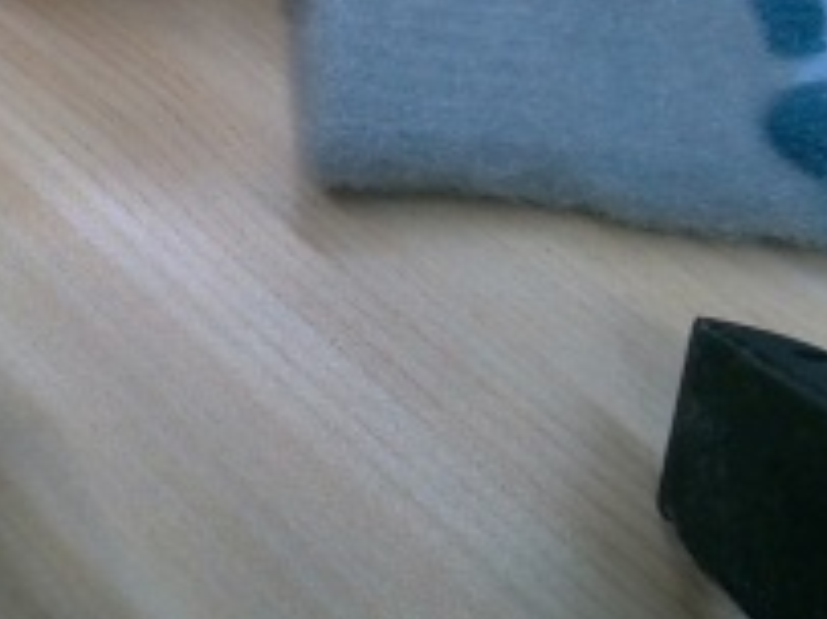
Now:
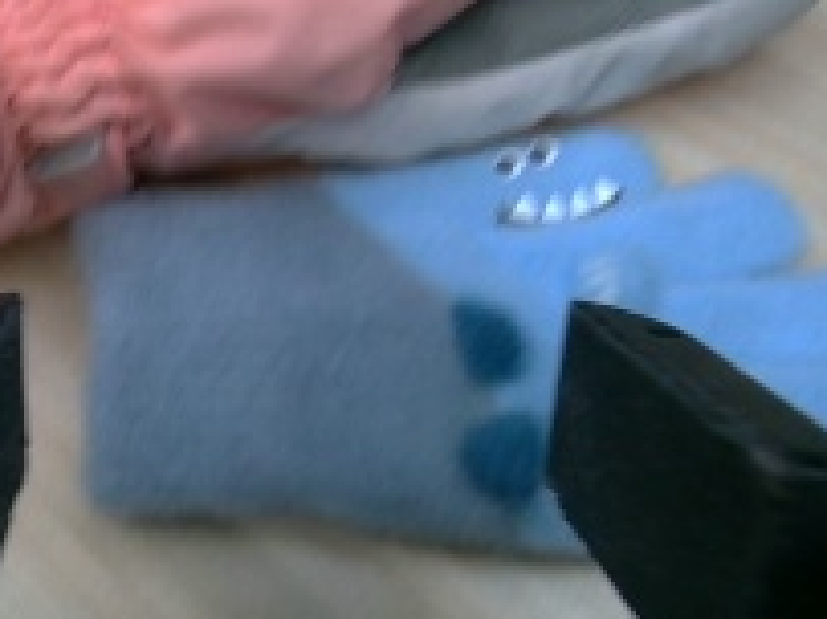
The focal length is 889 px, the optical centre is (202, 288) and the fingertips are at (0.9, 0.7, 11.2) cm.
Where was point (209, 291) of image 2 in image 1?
out of view
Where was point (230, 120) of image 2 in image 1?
out of view
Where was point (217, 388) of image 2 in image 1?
[471, 32]
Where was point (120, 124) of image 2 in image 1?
out of view
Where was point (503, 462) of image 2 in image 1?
[822, 127]
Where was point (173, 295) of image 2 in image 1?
out of view
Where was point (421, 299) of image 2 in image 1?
out of view
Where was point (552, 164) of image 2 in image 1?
out of view
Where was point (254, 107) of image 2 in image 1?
out of view
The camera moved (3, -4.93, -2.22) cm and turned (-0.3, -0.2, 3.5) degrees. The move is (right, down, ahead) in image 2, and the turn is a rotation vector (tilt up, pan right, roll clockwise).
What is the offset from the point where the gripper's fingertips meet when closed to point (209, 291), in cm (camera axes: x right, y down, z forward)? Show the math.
In image 1: out of view, so can't triangulate
Estimated depth ≈ 13.9 cm
Right of the camera = (x - centre x) · depth / focal length = (209 - 202) · 13.9 / 889 = 0.1 cm
Down from the camera = (y - centre y) · depth / focal length = (291 - 288) · 13.9 / 889 = 0.0 cm
From the fingertips = (right, down, depth) - fingertips = (0.1, 0.0, 13.9) - (0.9, 0.7, 11.2) = (-0.8, -0.7, 2.7) cm
Would the fingertips close on that exact spot? no
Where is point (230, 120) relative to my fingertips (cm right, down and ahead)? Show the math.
In image 1: out of view, so can't triangulate
Estimated depth ≈ 14.1 cm
Right of the camera = (x - centre x) · depth / focal length = (230 - 202) · 14.1 / 889 = 0.4 cm
Down from the camera = (y - centre y) · depth / focal length = (120 - 288) · 14.1 / 889 = -2.7 cm
From the fingertips = (right, down, depth) - fingertips = (0.4, -2.7, 14.1) - (0.9, 0.7, 11.2) = (-0.5, -3.4, 2.9) cm
Would the fingertips close on that exact spot? no
